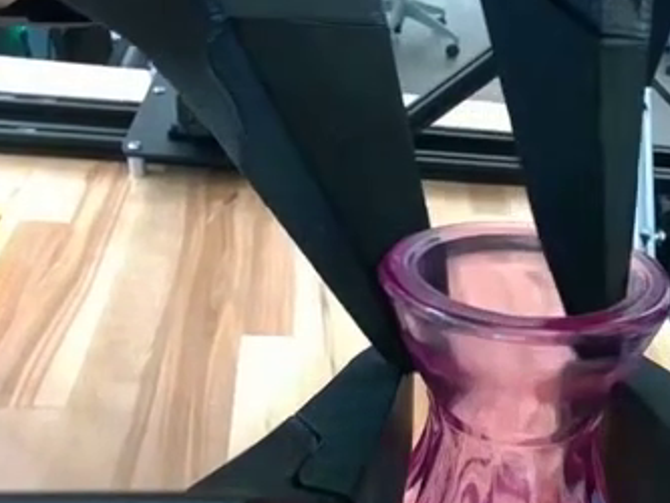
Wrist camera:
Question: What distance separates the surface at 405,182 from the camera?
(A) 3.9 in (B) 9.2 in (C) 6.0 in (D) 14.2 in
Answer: A

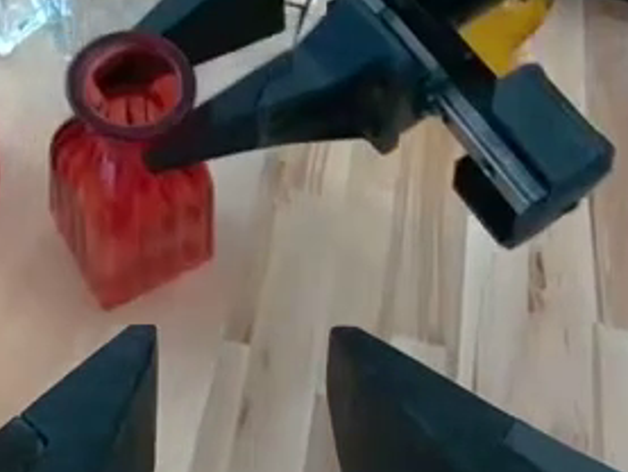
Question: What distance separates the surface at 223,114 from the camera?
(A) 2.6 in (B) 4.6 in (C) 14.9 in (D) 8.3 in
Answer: D

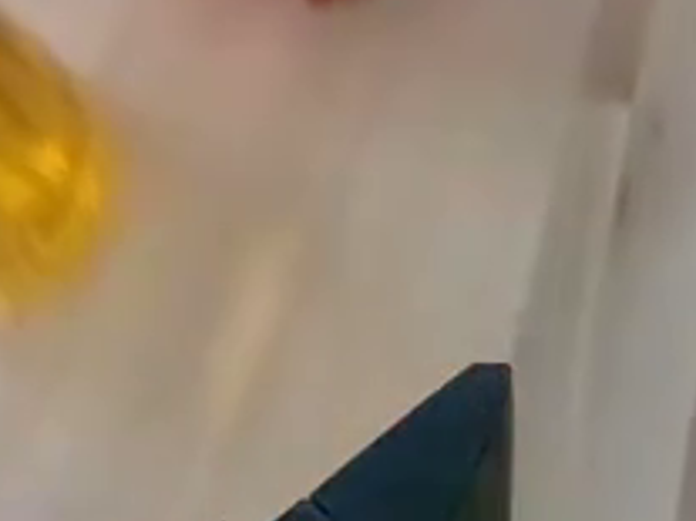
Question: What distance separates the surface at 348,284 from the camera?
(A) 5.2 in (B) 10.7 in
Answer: B

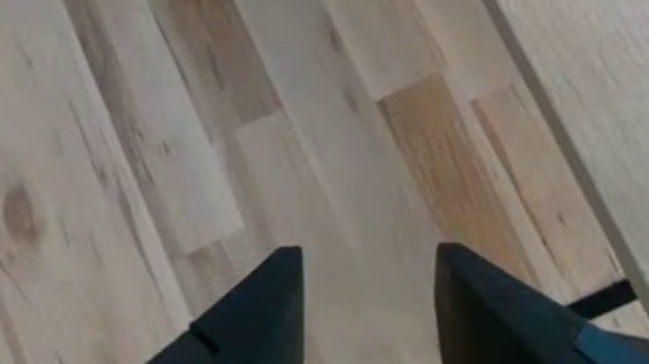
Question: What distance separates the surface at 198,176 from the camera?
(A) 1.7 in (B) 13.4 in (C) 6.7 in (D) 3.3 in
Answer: B

